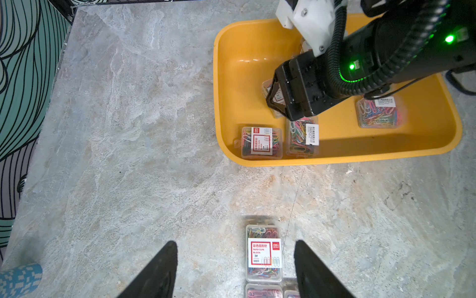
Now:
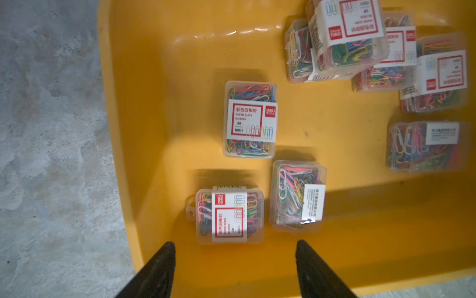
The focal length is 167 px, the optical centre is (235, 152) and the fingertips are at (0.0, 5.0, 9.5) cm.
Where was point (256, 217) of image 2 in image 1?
[277, 145]
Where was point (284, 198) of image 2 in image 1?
[294, 133]
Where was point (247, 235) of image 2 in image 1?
[272, 151]
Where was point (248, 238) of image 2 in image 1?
[272, 154]
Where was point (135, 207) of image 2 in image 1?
[221, 115]
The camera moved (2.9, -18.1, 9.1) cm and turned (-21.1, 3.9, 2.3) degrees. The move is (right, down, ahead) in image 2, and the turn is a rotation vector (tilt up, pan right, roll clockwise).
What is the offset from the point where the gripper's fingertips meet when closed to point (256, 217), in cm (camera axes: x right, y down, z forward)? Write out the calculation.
Match in image 1: (277, 145)
Lens distortion: small
Corrected for the turn = (277, 145) rotated by (21.1, -3.9, -2.3) degrees = (267, 78)
Parallax in y = 78 − 217 = -139 px
Pixels from centre = 78 − 152 = -74 px
Depth = (focal length × move down − pixels from centre × move ahead) / parallax = (167 × (-18.1) − (-74) × 9.1) / (-139) = (-3022.7 − (-673.4)) / (-139) = -2349.3 / (-139) = 16.9 cm
Right of the camera ≈ 2.1 cm
Down from the camera ≈ 6.2 cm
Offset = (right, down, depth) − fingertips = (2.1, 6.2, 16.9) − (0.0, 5.0, 9.5) = (2.1, 1.2, 7.4) cm
If I closed now, would that point be between the fingertips? no
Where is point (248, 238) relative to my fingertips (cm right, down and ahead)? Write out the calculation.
Match in image 1: (272, 154)
Lens distortion: small
Corrected for the turn = (272, 154) rotated by (21.1, -3.9, -2.3) degrees = (261, 89)
Parallax in y = 89 − 238 = -149 px
Pixels from centre = 89 − 152 = -63 px
Depth = (focal length × move down − pixels from centre × move ahead) / parallax = (167 × (-18.1) − (-63) × 9.1) / (-149) = (-3022.7 − (-573.3)) / (-149) = -2449.4 / (-149) = 16.4 cm
Right of the camera ≈ 1.3 cm
Down from the camera ≈ 7.9 cm
Offset = (right, down, depth) − fingertips = (1.3, 7.9, 16.4) − (0.0, 5.0, 9.5) = (1.3, 2.9, 6.9) cm
If I closed now, would that point be between the fingertips? no
